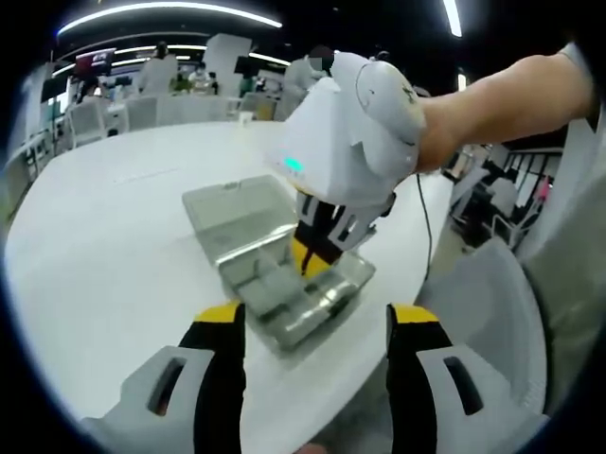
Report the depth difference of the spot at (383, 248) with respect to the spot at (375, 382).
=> approx. 21.4 centimeters
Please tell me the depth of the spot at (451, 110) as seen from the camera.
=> approx. 11.4 centimeters
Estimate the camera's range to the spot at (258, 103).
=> approx. 262.9 centimeters
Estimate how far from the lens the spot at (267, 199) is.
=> approx. 31.6 centimeters
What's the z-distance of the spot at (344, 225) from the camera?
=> approx. 16.3 centimeters
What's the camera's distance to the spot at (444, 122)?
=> approx. 11.6 centimeters
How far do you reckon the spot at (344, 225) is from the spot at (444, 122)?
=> approx. 11.9 centimeters
